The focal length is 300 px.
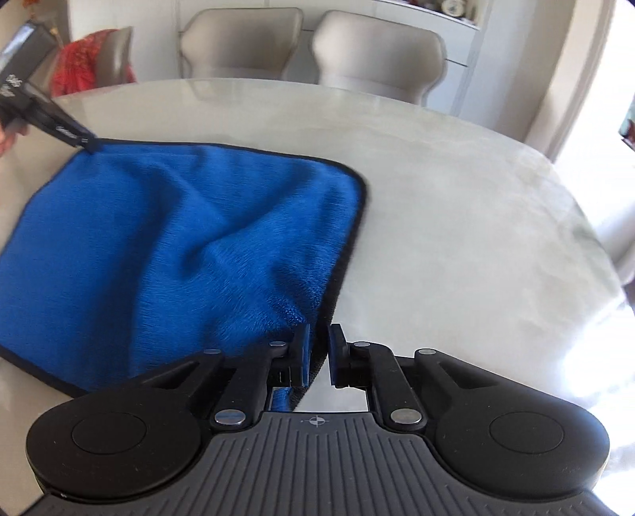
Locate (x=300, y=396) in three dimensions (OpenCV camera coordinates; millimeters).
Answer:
(-10, 64, 136)

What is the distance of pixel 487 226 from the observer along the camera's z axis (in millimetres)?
266

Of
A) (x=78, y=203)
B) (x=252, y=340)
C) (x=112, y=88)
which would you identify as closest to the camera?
(x=252, y=340)

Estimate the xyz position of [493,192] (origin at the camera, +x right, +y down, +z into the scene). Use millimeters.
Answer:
(211, -88, 309)

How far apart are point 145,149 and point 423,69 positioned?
884 millimetres

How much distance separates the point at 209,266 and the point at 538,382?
0.834 feet

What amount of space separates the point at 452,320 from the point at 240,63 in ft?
3.507

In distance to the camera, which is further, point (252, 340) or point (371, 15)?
point (371, 15)

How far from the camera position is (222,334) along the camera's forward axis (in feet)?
0.540

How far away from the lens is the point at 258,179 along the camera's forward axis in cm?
26.3

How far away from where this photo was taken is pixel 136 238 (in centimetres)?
20.3

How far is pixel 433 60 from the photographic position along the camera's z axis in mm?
744

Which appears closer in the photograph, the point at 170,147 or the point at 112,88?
the point at 170,147

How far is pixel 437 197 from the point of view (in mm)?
282

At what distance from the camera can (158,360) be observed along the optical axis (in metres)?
0.148

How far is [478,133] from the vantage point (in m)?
0.426

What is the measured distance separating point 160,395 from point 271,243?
0.523 feet

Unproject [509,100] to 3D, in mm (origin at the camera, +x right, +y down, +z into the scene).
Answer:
(789, -685, 907)

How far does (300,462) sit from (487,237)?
0.900 ft

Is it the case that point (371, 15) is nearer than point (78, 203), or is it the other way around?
point (78, 203)

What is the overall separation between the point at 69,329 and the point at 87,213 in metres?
0.124

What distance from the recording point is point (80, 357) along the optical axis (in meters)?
0.140

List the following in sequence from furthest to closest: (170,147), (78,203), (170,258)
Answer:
(170,147), (78,203), (170,258)
